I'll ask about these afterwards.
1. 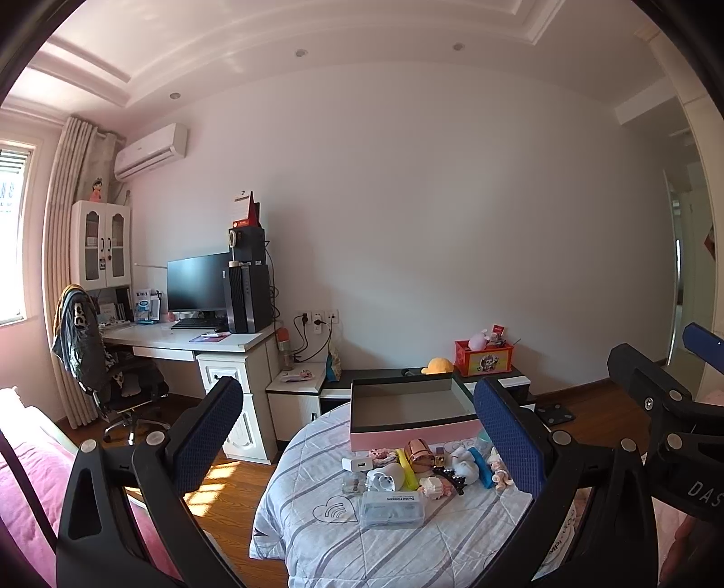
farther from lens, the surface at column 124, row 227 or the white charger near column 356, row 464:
the surface at column 124, row 227
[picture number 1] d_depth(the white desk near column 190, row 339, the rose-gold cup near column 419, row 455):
91 centimeters
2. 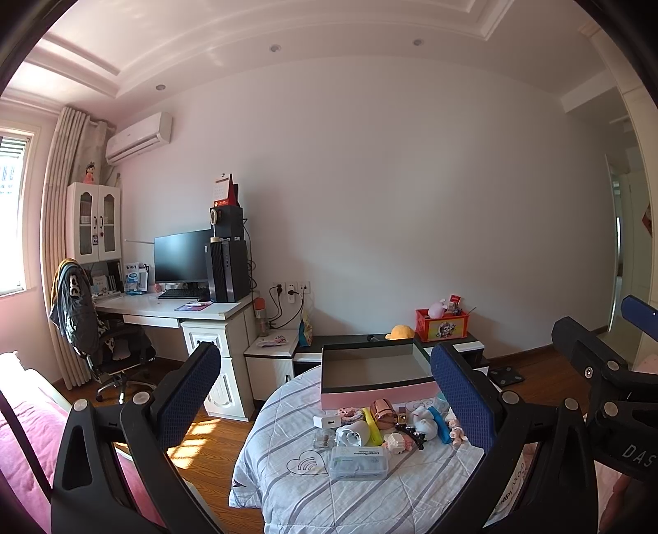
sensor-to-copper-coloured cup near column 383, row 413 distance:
42 centimeters
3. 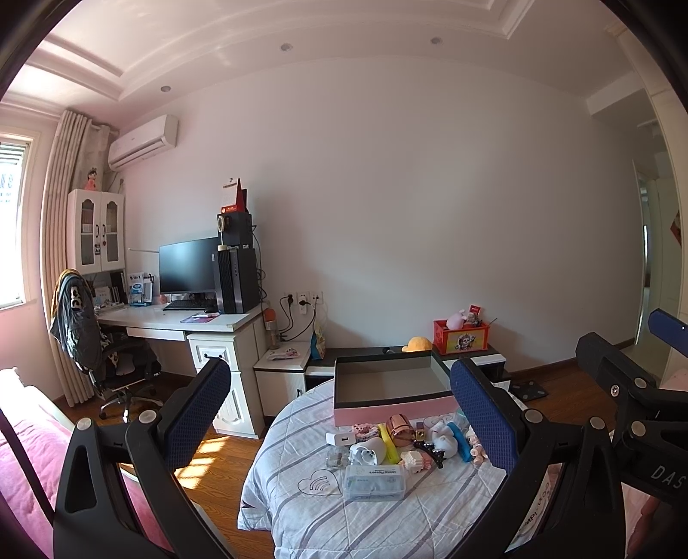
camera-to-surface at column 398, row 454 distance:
39 centimeters
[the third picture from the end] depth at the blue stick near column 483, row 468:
37 centimeters
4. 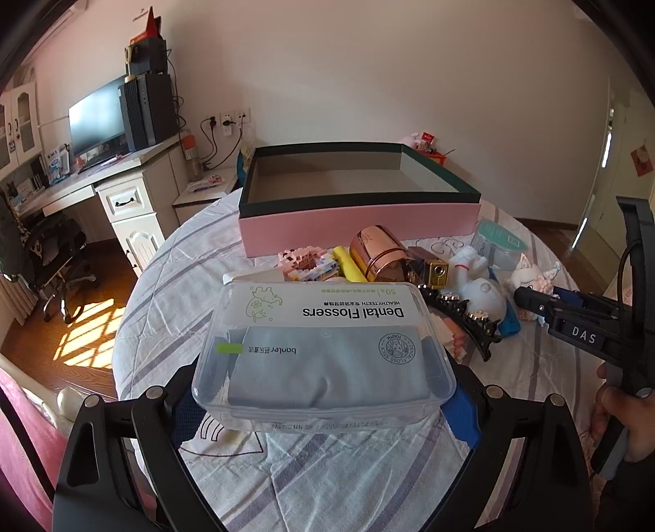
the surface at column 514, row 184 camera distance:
152 centimeters
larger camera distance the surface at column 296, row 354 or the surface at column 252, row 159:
the surface at column 252, row 159
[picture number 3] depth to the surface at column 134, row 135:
154 centimeters
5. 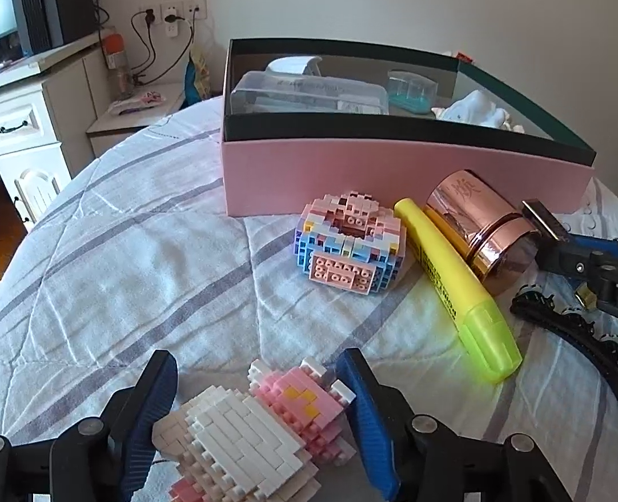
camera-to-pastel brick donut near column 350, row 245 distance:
15 centimeters
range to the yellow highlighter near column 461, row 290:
14 centimeters
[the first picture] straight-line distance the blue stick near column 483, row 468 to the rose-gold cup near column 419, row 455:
12 centimeters
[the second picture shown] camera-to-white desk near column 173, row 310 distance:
130 centimeters
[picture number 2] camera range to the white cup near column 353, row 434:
39 centimeters
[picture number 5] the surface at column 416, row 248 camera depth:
17 centimeters
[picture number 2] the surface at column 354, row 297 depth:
171 centimeters
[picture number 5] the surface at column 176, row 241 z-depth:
17 centimeters
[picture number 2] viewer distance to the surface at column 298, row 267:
172 centimeters
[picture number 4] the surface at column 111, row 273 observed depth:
130 centimeters
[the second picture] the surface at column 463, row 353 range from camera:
130 centimeters
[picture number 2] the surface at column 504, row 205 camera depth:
154 centimeters
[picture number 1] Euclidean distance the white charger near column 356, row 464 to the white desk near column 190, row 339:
129 centimeters
